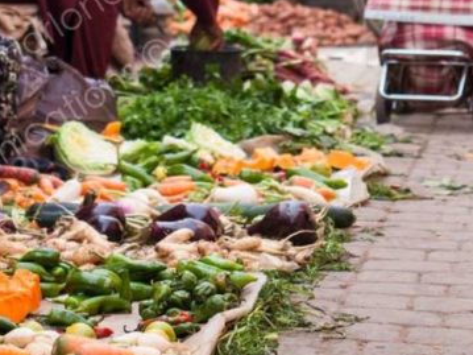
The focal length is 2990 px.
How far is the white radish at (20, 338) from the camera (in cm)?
753.3
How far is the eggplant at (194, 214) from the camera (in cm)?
1016.8
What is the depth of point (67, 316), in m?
8.141
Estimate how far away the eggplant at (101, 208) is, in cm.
1038.4
